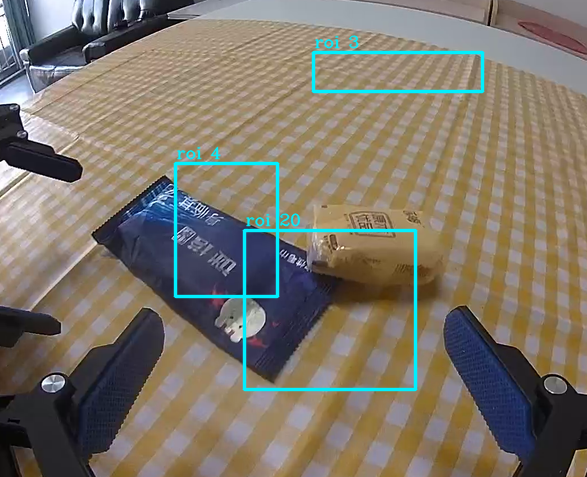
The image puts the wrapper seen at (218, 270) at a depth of 203 mm.
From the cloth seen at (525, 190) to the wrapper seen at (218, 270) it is 265 mm.
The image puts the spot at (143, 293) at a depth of 206 mm.
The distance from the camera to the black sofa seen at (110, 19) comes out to 2150 mm.
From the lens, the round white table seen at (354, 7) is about 792 mm away.
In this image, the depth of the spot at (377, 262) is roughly 182 mm.
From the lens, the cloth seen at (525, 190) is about 261 mm away.
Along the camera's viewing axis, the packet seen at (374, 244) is 183 mm out.
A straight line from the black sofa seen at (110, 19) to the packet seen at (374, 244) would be 3060 mm long.
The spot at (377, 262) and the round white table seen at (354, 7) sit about 891 mm from each other.
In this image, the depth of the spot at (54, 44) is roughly 2288 mm.
